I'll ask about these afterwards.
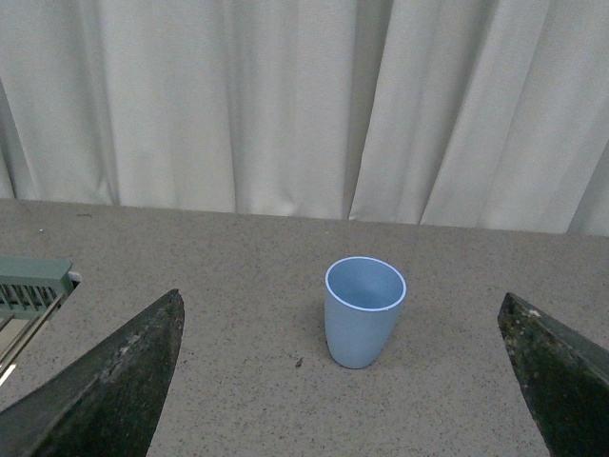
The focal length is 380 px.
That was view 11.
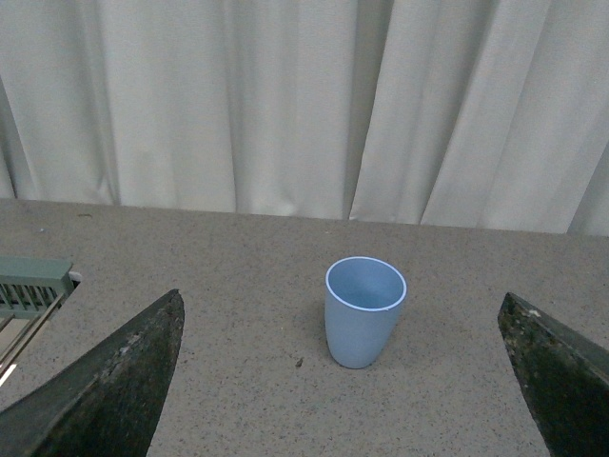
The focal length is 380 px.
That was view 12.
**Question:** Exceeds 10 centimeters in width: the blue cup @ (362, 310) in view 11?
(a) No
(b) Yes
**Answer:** a

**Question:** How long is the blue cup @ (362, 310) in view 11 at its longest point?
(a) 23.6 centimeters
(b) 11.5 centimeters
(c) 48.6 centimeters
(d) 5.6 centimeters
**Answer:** b

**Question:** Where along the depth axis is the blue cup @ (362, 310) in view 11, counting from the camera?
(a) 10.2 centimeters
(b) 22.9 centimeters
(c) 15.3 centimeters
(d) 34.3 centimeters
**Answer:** d

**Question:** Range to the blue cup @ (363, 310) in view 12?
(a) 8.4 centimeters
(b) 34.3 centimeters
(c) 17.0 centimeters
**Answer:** b

